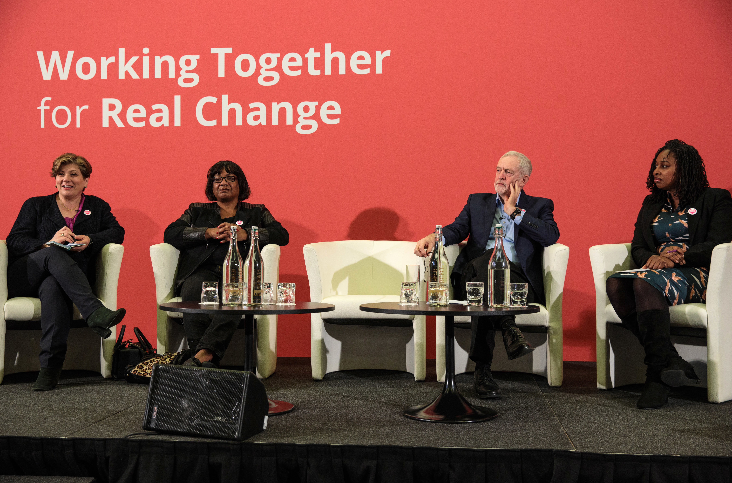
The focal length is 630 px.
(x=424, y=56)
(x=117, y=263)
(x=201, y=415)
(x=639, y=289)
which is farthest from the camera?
(x=424, y=56)

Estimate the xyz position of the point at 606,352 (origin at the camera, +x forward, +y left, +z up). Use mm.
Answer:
(3027, -1153, -530)

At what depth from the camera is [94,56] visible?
4273mm

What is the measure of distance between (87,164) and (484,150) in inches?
92.8

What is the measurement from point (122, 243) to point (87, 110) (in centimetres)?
106

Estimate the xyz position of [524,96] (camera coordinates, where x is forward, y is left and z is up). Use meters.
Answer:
(3.97, -1.00, 0.91)

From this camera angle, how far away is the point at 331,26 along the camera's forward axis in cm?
412

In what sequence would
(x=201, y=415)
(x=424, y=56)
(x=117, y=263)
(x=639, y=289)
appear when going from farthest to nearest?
(x=424, y=56)
(x=117, y=263)
(x=639, y=289)
(x=201, y=415)

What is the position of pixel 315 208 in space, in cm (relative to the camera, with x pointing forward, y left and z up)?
(413, 33, 22)

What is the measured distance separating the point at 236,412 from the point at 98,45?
10.6 feet

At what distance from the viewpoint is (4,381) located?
3186 mm

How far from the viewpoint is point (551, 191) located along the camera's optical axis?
393 centimetres

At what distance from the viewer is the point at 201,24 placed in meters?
4.20

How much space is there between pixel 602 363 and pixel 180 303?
77.7 inches

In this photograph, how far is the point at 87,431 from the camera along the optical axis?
215 centimetres

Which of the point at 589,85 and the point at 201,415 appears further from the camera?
the point at 589,85

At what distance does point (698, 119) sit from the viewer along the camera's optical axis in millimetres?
3820

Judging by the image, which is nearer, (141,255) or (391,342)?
(391,342)

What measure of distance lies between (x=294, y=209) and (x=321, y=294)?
0.96 meters

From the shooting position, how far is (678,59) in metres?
3.84

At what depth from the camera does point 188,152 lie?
4207 mm

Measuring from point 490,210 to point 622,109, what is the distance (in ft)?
4.12
